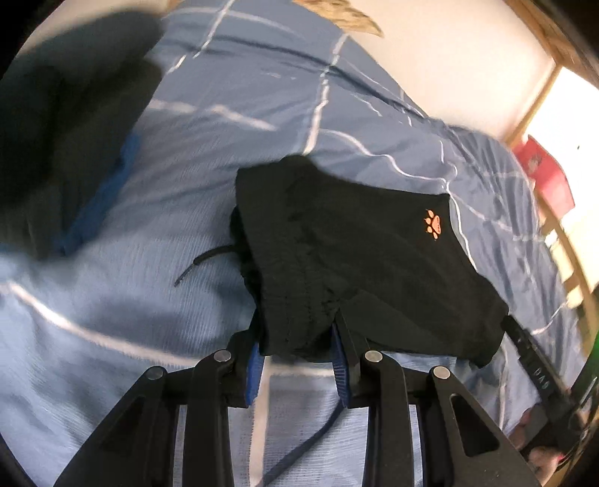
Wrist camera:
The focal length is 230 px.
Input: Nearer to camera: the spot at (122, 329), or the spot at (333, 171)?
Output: spot at (122, 329)
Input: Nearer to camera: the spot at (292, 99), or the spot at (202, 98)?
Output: spot at (202, 98)
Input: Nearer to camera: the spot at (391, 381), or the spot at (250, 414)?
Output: spot at (391, 381)
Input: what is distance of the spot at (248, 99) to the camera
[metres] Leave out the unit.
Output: 0.268
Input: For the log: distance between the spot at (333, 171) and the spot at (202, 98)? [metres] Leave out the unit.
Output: 0.210
